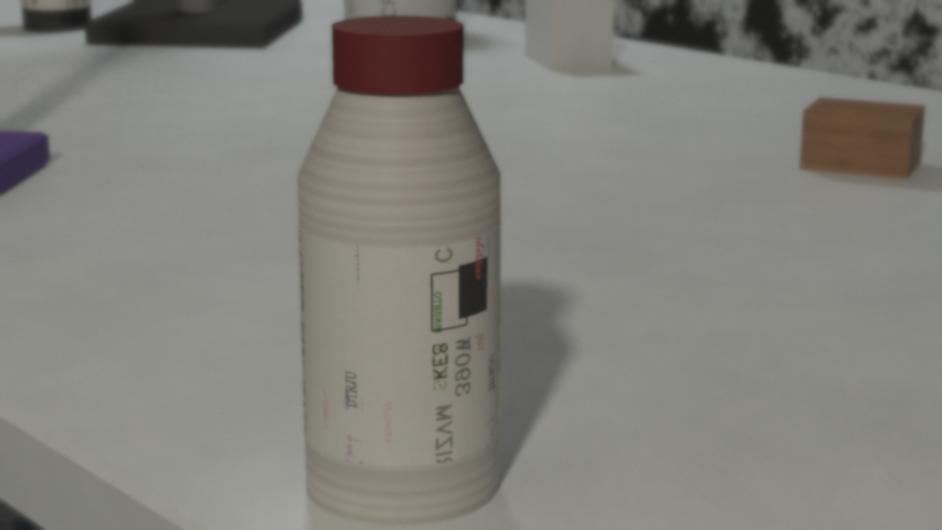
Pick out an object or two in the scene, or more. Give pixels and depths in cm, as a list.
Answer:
- bottle (399,282): 37.0 cm

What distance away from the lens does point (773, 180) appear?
708mm

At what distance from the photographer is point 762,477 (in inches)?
16.31

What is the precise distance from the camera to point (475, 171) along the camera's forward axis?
374 mm

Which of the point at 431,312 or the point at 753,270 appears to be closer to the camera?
the point at 431,312

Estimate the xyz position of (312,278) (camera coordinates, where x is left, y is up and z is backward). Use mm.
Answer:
(36, -3, -381)

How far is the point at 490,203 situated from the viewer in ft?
1.242

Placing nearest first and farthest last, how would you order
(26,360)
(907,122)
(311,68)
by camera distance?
1. (26,360)
2. (907,122)
3. (311,68)

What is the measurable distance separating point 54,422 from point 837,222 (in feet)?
1.067

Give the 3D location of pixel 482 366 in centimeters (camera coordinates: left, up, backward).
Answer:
(-0.3, -2.3, -38.6)

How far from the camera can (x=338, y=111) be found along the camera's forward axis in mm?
374

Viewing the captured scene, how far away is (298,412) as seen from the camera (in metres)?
0.455

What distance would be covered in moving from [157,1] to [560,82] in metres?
0.334

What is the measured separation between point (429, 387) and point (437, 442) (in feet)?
0.046

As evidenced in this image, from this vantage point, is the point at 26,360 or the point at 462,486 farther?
the point at 26,360

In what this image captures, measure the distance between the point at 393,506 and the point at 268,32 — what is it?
0.691 metres

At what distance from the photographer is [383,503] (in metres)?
0.386

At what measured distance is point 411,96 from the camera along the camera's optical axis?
0.368 m
